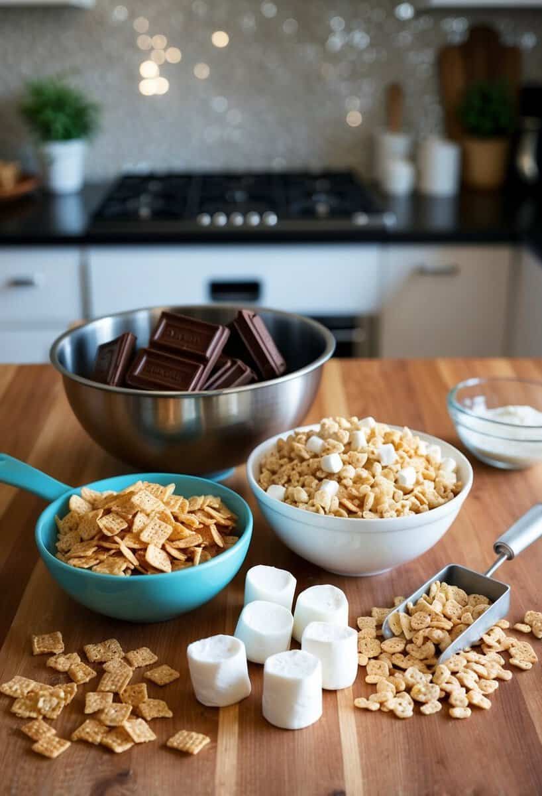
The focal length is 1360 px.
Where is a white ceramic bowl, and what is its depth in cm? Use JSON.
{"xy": [353, 532], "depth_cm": 105.8}
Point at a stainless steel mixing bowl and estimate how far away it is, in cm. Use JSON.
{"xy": [189, 414], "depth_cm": 117.9}
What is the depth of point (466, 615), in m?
1.028
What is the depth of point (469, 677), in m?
0.987
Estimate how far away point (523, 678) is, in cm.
99.6
